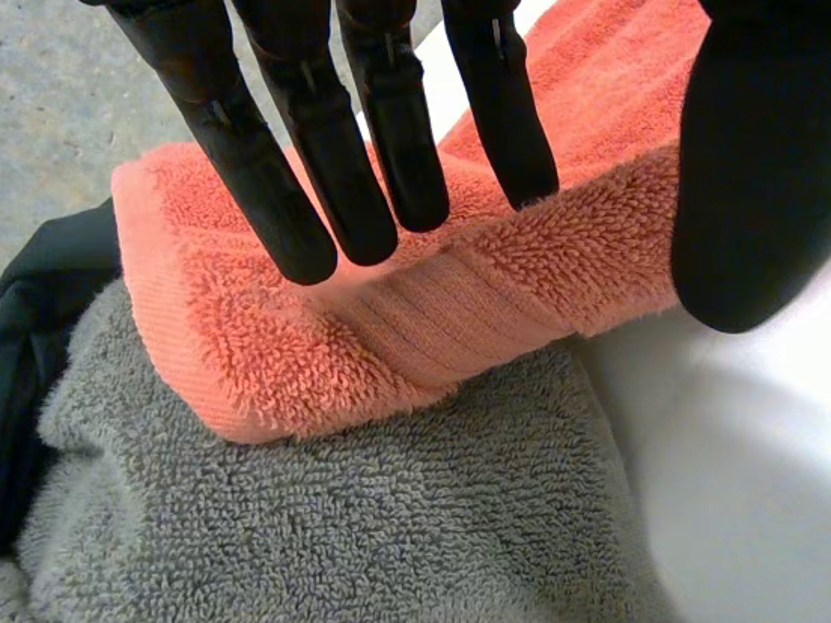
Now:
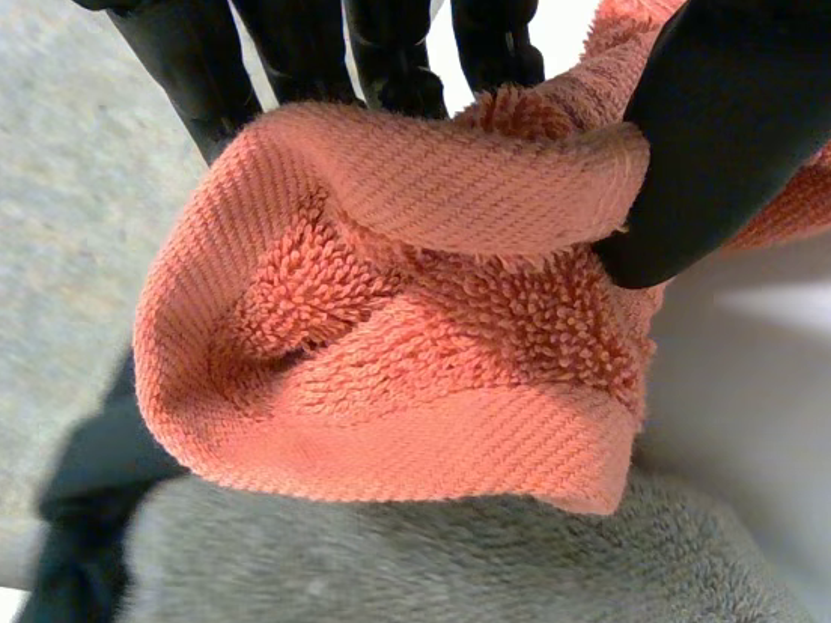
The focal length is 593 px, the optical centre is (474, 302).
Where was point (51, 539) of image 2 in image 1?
[10, 306]
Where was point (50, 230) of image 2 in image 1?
[41, 113]
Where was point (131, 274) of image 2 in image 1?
[109, 174]
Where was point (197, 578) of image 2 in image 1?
[136, 336]
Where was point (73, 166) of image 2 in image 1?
[77, 58]
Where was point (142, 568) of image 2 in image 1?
[87, 330]
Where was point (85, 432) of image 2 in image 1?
[59, 225]
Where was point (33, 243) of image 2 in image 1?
[22, 120]
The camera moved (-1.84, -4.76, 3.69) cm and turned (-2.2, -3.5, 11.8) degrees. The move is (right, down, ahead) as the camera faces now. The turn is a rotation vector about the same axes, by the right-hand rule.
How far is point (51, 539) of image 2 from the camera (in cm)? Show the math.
In image 1: (10, 306)
Lens distortion: small
Corrected for the turn = (10, 306) rotated by (2.2, 3.5, -11.8) degrees = (74, 371)
Disparity in y = 371 - 539 = -168 px
Pixels from centre = 371 - 302 = 69 px
Depth = (focal length · move down - pixels from centre · move ahead) / disparity = (593 · (-4.76) - 69 · 3.69) / (-168) = (-2822.68 - 254.61) / (-168) = -3077.29 / (-168) = 18.3 cm
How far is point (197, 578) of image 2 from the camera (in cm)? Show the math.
In image 1: (136, 336)
Lens distortion: small
Corrected for the turn = (136, 336) rotated by (2.2, 3.5, -11.8) degrees = (194, 375)
Disparity in y = 375 - 578 = -203 px
Pixels from centre = 375 - 302 = 73 px
Depth = (focal length · move down - pixels from centre · move ahead) / disparity = (593 · (-4.76) - 73 · 3.69) / (-203) = (-2822.68 - 269.37) / (-203) = -3092.05 / (-203) = 15.2 cm
